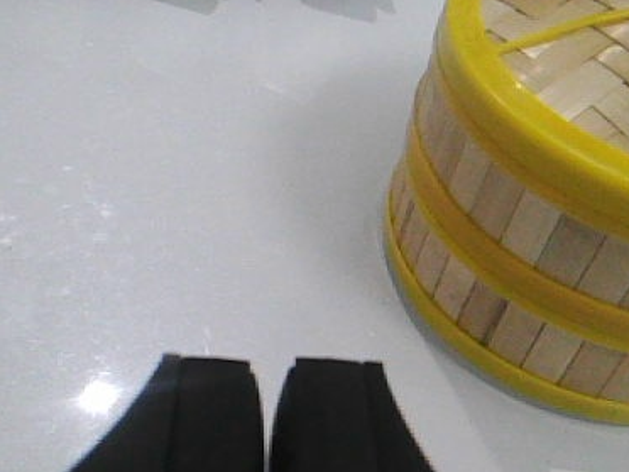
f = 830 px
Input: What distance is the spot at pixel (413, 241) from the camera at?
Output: Roughly 42.4 centimeters from the viewpoint.
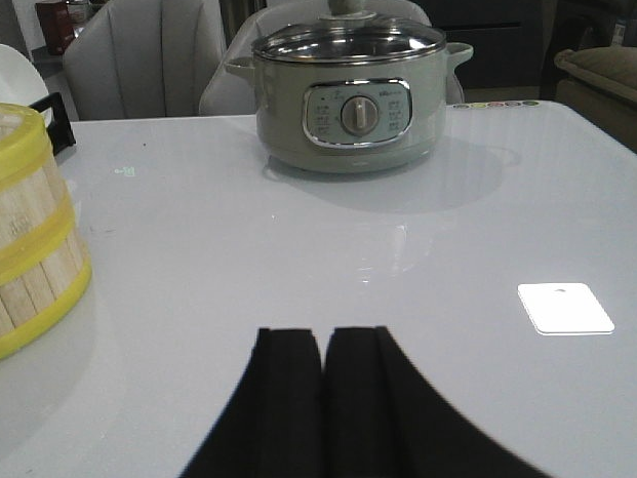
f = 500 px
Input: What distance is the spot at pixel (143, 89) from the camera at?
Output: Roughly 151.9 centimeters from the viewpoint.
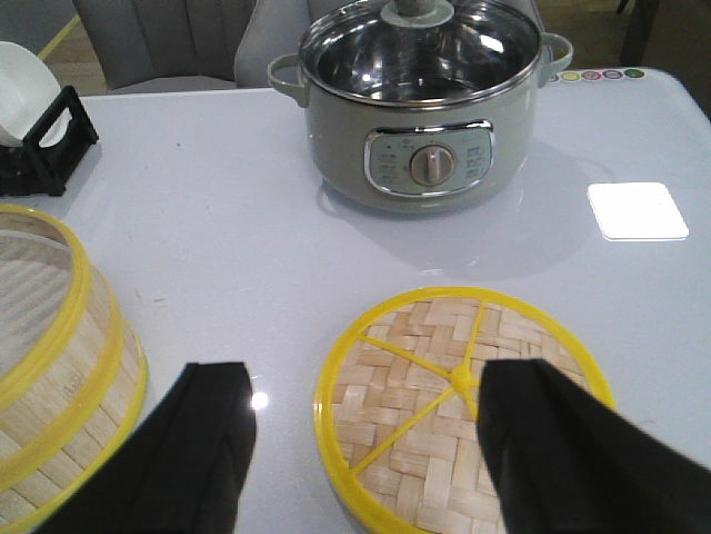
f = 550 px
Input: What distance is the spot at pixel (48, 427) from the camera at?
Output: Roughly 35.8 centimeters from the viewpoint.
